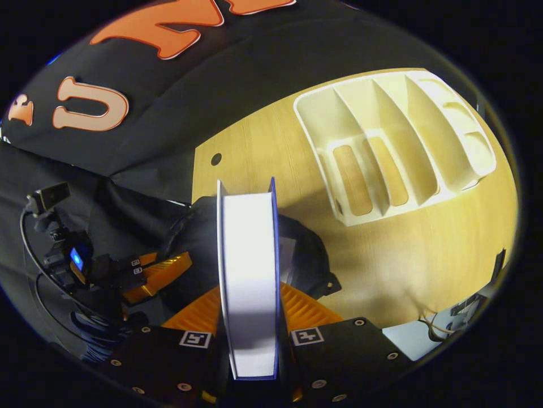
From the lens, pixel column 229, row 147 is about 63.0 cm away.
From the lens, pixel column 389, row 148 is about 34.7 cm away.
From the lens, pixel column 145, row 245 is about 77.8 cm away.
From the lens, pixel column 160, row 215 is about 90.3 cm away.
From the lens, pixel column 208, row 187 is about 64.3 cm away.
